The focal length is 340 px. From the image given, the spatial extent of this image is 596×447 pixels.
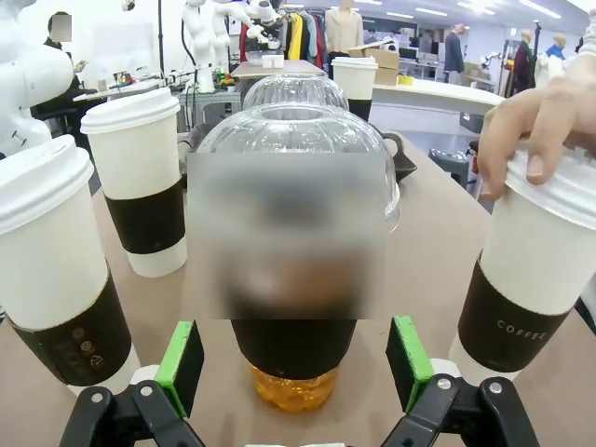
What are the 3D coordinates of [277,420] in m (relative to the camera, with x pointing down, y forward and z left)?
(0.121, 0.193, 0.014)

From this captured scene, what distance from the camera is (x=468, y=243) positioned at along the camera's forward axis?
0.367 meters

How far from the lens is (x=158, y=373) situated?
0.098 meters

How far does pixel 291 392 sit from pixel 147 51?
2619mm

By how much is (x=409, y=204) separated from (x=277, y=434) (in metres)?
0.352

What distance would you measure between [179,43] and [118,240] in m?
2.463

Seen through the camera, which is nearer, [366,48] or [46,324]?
[46,324]

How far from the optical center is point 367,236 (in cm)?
11.1

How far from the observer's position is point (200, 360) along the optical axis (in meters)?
0.130

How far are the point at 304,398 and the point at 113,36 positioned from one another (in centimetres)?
250.4

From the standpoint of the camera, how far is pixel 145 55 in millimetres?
2065

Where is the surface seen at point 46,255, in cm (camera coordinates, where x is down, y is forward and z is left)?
(1.0, 11.9, 11.1)

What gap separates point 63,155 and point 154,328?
0.576 feet

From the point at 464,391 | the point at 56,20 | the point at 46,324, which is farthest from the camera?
the point at 56,20

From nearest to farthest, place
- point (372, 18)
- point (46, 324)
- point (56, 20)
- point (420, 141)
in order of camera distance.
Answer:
1. point (46, 324)
2. point (56, 20)
3. point (420, 141)
4. point (372, 18)

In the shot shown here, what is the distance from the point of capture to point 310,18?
3447 mm

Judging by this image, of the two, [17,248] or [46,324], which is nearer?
[17,248]

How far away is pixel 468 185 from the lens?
99.71 inches

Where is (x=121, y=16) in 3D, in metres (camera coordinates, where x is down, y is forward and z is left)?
(-1.533, 1.796, 1.257)

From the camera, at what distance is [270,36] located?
7.869 feet

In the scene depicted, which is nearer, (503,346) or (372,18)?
(503,346)

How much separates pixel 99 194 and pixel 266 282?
46.8 cm

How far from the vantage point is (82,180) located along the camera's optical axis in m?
0.131
